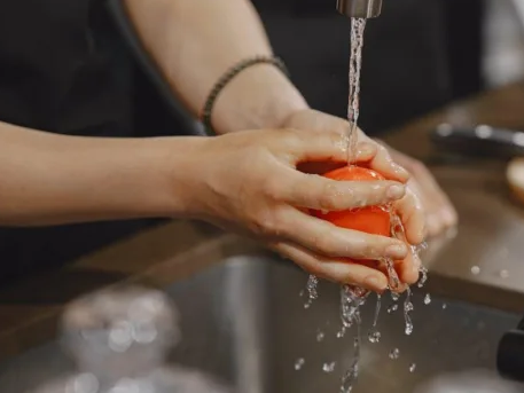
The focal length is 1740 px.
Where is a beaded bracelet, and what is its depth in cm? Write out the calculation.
Pixel: (227, 80)
Edges: (201, 117), (275, 56)
Span in pixels = sqrt((275 - 201)^2 + (117 - 56)^2) = 96 px
Real span: about 6.3 cm
Distance from the camera = focal length * real span / span in pixels = 1740 * 6.3 / 96 = 114.2 cm
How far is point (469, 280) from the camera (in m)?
1.147
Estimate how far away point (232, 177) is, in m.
0.912
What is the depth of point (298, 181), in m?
0.891
